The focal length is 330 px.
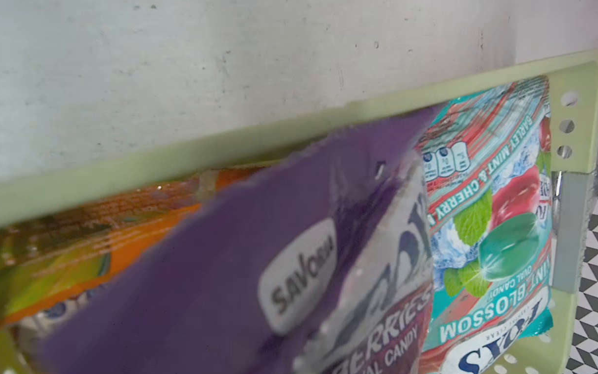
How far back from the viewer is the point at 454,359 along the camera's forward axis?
164 millimetres

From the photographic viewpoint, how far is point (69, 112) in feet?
0.37

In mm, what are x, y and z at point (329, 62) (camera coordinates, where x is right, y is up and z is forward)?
(17, 60, 176)

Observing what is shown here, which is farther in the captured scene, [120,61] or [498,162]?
[498,162]

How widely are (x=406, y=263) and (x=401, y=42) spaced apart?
158mm

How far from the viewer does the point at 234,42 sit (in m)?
0.14

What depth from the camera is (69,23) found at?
0.11m

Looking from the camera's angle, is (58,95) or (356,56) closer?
(58,95)

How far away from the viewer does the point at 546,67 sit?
0.15 m

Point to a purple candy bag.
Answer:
[191,334]

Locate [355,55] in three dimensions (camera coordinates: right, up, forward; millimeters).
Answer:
(32, 67, 186)

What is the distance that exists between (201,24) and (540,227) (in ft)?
0.64

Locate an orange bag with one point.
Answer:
(125, 228)

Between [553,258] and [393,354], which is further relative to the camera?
[553,258]

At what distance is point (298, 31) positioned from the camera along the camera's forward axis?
0.532ft

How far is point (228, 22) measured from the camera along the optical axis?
141 millimetres

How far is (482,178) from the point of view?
0.515 feet

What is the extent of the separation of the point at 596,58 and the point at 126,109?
223 millimetres

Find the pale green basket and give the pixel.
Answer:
(166, 150)

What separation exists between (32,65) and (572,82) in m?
0.25
